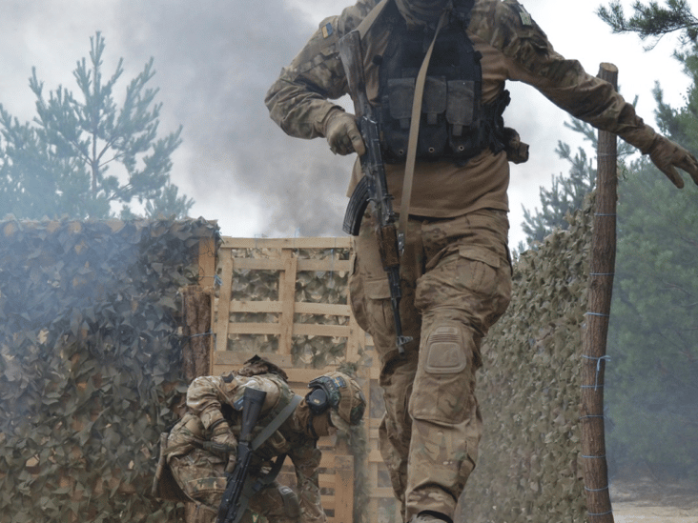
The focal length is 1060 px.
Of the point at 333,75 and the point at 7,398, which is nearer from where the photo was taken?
the point at 333,75

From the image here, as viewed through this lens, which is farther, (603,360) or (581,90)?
(603,360)

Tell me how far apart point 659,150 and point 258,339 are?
684 cm

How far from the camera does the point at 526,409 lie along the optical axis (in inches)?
341

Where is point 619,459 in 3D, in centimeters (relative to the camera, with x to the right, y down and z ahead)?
(551, 404, 2167)

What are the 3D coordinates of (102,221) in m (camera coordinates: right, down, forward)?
(-1.92, -0.31, 8.28)

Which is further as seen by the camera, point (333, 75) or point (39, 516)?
point (39, 516)

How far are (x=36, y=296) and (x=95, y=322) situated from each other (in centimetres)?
54

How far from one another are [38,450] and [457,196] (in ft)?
17.7

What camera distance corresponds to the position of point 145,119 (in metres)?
25.0

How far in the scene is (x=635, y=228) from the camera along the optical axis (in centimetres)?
1785

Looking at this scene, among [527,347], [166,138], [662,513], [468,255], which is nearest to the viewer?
[468,255]

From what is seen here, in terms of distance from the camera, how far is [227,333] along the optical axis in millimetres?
9998

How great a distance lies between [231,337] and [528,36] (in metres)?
6.85

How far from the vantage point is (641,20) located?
6.85 m

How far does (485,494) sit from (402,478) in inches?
247

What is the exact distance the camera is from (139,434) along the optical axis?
26.0 ft

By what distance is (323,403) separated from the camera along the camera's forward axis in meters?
6.71

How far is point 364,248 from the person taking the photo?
3.73 meters

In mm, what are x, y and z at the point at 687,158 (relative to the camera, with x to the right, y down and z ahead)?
(1163, -354, 3649)

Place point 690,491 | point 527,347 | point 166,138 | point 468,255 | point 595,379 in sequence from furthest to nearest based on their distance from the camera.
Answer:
1. point 166,138
2. point 690,491
3. point 527,347
4. point 595,379
5. point 468,255

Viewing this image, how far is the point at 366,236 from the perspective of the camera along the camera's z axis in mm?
3716

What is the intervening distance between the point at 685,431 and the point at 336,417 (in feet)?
35.8
